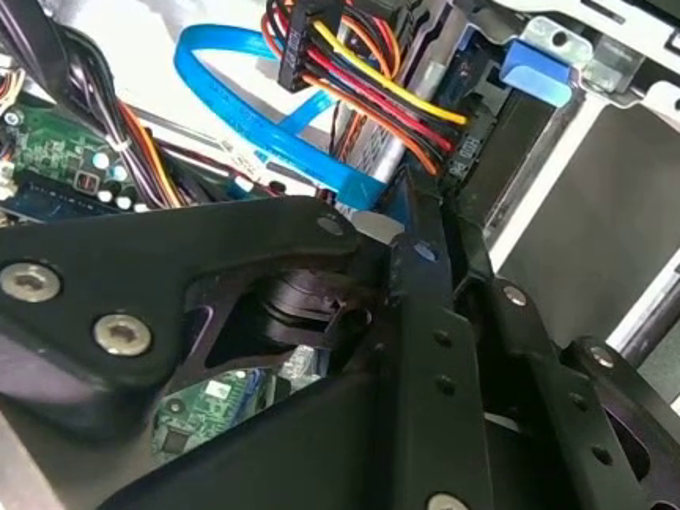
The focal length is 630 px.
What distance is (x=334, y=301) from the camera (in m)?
0.114

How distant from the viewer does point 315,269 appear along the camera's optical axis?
10.8 centimetres

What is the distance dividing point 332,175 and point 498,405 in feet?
0.256

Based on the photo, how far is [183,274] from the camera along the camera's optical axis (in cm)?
8.4

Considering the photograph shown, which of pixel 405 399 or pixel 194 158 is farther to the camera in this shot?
pixel 194 158

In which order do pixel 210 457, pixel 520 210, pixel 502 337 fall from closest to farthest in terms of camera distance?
pixel 210 457
pixel 502 337
pixel 520 210

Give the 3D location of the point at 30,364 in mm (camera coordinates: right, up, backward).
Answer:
(-32, -11, -67)

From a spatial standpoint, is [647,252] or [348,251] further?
[647,252]

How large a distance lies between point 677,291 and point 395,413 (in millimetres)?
121

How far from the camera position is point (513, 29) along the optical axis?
14.2cm

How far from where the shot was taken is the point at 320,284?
11.0cm

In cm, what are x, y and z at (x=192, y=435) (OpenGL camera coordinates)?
(-9.3, -11.5, -40.6)

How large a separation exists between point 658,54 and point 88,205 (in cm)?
26.8

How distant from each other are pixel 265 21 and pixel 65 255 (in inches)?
4.58

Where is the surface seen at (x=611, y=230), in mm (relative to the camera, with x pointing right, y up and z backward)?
(101, 9, -224)

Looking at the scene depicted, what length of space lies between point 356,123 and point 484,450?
0.176m

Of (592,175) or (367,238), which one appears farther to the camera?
(592,175)

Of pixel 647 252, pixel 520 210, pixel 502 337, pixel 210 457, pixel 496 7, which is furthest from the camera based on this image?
pixel 647 252

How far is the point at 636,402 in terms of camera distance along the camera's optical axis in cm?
10.6

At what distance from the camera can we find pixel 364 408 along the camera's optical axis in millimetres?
82

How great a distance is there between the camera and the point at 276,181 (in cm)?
26.7

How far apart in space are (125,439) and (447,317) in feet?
0.161

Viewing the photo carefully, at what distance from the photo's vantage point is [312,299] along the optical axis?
0.112 meters
